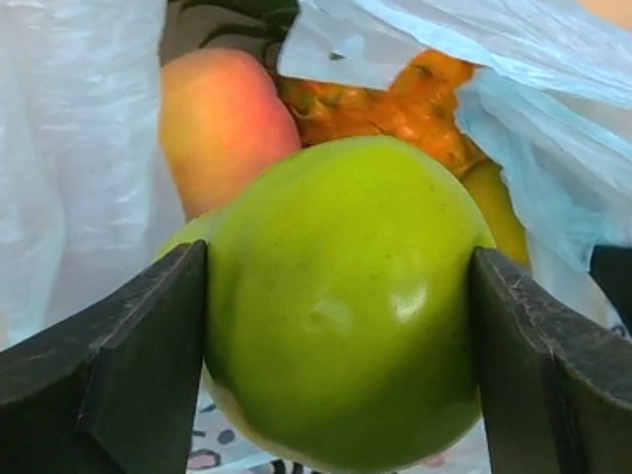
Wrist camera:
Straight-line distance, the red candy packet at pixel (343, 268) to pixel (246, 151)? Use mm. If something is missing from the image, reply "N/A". N/A
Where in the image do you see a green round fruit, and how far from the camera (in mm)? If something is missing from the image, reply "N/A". (339, 280), 122 mm
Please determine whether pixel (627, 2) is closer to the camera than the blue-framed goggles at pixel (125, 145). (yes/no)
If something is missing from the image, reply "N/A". N/A
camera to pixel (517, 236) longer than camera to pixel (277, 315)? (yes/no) Yes
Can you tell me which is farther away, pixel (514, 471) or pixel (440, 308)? pixel (440, 308)
